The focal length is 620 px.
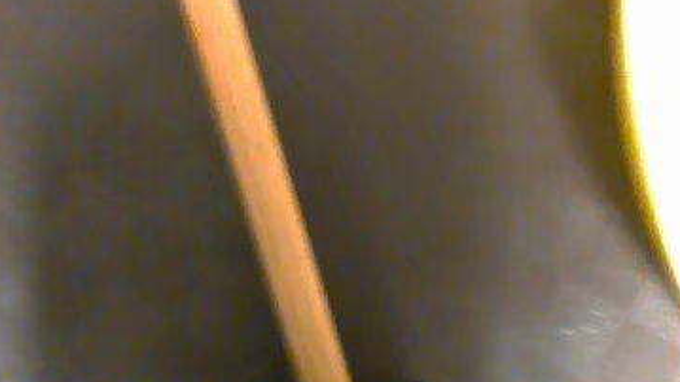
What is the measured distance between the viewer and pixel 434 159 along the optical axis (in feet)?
0.315

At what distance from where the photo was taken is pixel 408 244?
0.096m

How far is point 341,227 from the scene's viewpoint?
9.5 cm

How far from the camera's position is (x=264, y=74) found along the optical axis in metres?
0.094

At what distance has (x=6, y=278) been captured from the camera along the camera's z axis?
0.092 meters

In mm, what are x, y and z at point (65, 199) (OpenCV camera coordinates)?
(-41, 1, 91)

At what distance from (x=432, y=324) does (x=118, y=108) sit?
5.8cm

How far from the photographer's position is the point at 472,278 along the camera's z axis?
9.7cm

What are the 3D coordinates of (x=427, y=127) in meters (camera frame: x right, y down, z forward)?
(0.013, -0.010, 0.096)

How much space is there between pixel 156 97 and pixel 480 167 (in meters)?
0.051

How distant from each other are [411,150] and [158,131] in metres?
0.039

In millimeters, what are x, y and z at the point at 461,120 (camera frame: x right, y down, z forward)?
(19, -11, 96)

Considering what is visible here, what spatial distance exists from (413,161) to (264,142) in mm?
23

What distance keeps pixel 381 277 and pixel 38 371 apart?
0.054 meters

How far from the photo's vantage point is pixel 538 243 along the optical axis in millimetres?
97

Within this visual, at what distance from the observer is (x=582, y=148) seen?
0.320 ft

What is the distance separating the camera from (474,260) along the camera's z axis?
97mm

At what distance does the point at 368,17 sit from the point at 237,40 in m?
0.020
